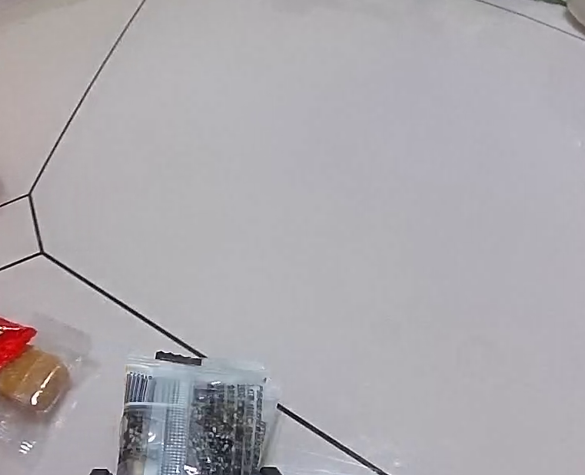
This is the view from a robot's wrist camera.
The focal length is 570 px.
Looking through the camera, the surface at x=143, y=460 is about 5.1in away.
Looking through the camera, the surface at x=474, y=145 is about 11.2in away.
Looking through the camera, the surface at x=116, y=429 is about 7.1in away.
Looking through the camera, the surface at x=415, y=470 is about 6.8in away.
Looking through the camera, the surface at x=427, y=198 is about 10.1in away.
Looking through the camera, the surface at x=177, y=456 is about 5.2in away.
